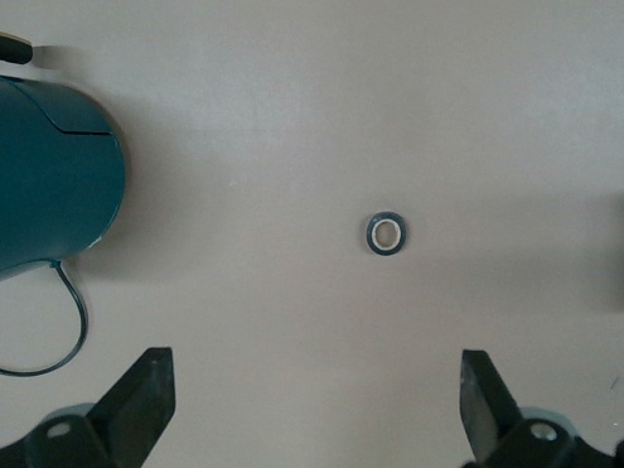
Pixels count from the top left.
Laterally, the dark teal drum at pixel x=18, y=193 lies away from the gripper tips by 28.6 cm left.
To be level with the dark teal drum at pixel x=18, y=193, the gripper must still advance 27.5 cm.
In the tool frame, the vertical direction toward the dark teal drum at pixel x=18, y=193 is up.
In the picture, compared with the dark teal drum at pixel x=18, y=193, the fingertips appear lower.
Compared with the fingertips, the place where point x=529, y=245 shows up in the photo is higher.
